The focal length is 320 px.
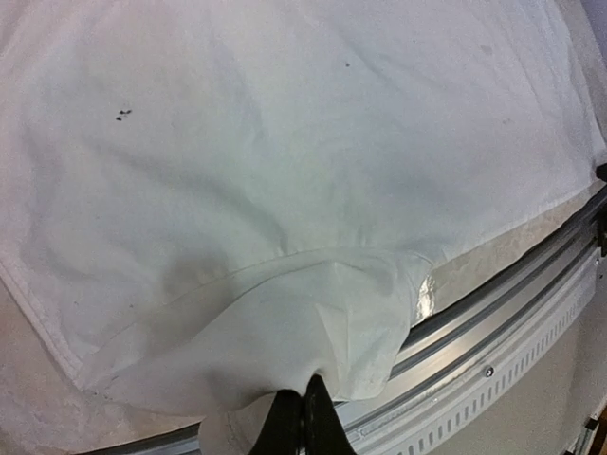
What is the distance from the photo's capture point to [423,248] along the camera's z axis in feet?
0.687

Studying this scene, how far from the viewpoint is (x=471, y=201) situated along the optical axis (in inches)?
8.86

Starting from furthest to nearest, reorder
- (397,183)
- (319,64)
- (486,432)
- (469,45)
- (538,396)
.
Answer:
1. (538,396)
2. (486,432)
3. (469,45)
4. (397,183)
5. (319,64)

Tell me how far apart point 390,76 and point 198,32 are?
0.125m

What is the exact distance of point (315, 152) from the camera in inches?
7.15

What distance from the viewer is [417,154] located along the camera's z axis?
0.206m

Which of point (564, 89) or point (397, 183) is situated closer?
point (397, 183)

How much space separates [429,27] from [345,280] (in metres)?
0.204

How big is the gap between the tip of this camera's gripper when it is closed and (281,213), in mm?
102

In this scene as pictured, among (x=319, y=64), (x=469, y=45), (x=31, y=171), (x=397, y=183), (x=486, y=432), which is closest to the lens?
(x=31, y=171)

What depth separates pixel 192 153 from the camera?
6.26 inches

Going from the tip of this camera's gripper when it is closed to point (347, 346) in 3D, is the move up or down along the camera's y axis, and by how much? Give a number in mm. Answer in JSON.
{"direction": "down", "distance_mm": 22}

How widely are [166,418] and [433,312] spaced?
19.3 cm

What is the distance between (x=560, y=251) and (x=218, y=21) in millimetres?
391

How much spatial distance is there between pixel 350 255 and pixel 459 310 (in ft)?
0.365

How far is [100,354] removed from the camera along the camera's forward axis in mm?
144

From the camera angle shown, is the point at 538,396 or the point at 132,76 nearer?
the point at 132,76

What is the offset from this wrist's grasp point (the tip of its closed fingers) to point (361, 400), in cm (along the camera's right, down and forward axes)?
(4.2, 7.0, 10.4)

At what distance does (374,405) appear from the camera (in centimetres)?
20.0

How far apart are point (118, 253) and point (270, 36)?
0.149 m

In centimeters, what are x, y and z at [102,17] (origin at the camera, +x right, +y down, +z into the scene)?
(-11.5, -11.8, 13.6)

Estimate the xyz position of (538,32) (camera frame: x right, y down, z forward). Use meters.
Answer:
(0.290, -0.232, 0.273)

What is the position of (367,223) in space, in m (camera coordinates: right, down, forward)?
(0.041, 0.000, 0.194)

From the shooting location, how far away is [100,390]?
0.469 ft

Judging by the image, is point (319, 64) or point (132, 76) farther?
point (319, 64)

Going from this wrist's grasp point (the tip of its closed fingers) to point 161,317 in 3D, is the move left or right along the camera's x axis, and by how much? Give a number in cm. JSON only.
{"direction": "left", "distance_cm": 7.4}

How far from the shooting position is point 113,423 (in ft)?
0.475
